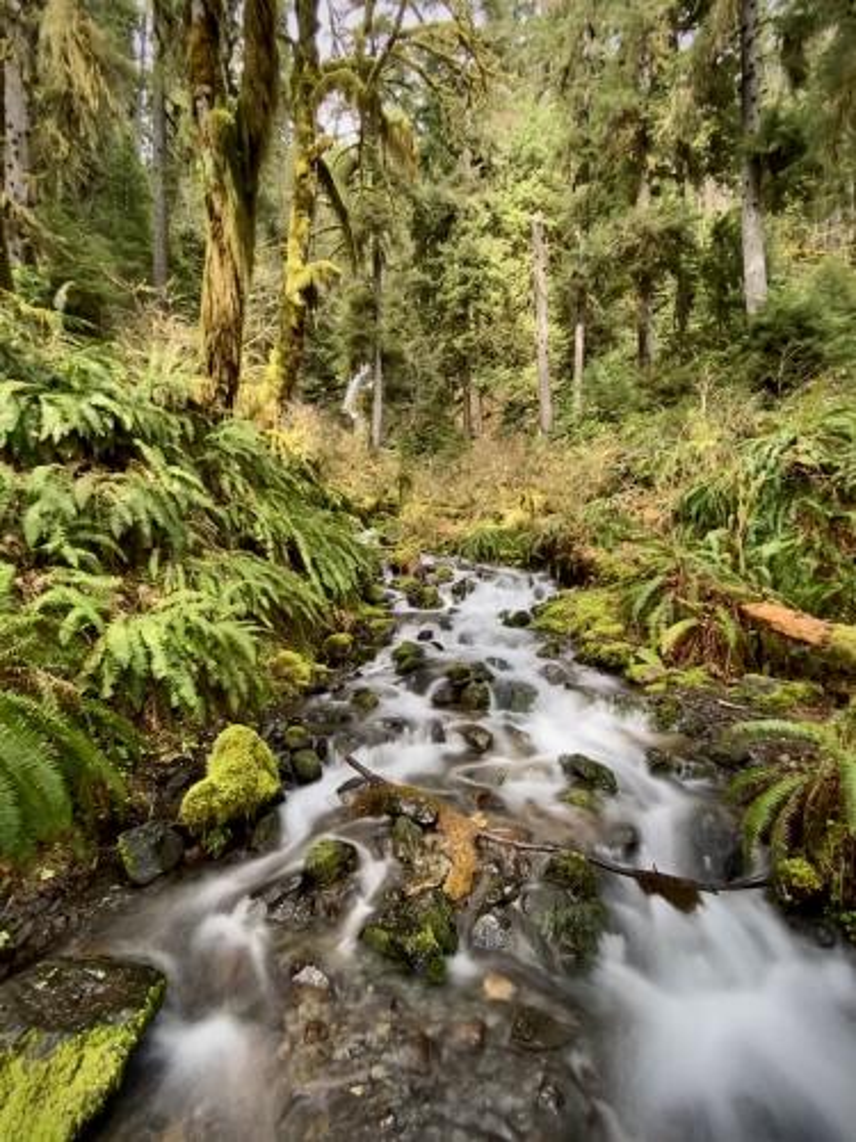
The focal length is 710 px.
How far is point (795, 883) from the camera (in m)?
3.396
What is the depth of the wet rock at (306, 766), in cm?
453.9
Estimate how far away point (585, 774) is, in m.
4.648
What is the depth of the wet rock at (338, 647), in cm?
667.8
